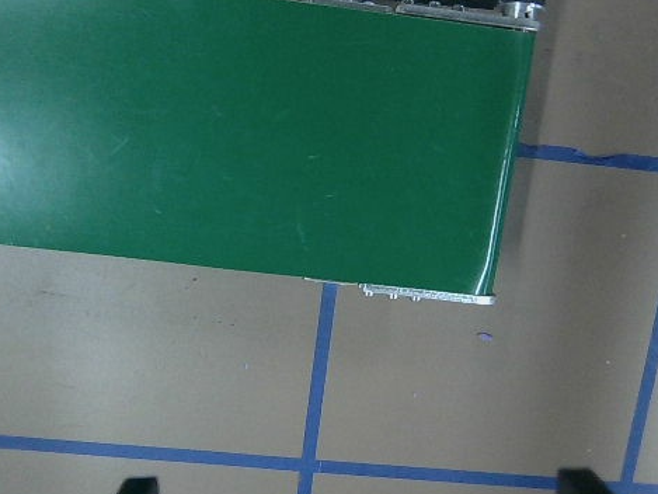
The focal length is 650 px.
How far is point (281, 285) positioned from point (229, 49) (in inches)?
6.41

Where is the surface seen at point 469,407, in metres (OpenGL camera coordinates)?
(0.100, -0.115, -0.468)

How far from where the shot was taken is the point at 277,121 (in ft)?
1.166

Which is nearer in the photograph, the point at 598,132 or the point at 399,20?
the point at 399,20

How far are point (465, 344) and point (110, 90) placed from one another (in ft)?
0.936

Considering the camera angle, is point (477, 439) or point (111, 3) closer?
point (111, 3)

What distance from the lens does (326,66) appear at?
351 mm

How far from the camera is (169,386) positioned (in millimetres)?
447

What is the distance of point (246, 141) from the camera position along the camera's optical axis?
35.6 centimetres

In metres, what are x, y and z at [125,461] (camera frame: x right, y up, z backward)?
(-0.144, -0.152, -0.455)

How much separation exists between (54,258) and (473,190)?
27.2 cm

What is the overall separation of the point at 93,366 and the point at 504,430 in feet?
0.965

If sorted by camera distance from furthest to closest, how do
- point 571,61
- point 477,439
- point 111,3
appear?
point 477,439, point 571,61, point 111,3

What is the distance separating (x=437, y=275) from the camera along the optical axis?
0.376 meters

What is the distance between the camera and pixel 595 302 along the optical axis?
460mm

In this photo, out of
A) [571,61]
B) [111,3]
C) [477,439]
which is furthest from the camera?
[477,439]

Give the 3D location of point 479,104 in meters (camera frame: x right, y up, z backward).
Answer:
(0.082, 0.078, -0.360)

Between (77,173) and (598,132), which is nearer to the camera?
(77,173)

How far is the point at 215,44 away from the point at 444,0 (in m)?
0.129

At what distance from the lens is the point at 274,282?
0.438m

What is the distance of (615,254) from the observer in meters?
0.455

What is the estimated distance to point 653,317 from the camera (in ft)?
1.529

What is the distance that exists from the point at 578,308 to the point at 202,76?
299mm
